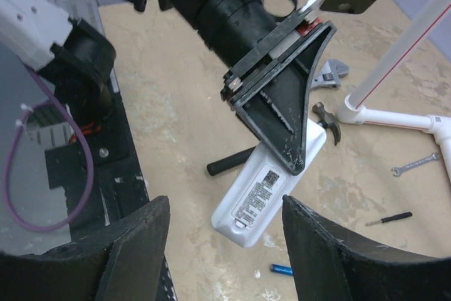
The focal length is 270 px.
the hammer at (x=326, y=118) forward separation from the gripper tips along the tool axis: 11.3 inches
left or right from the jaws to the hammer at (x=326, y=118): Right
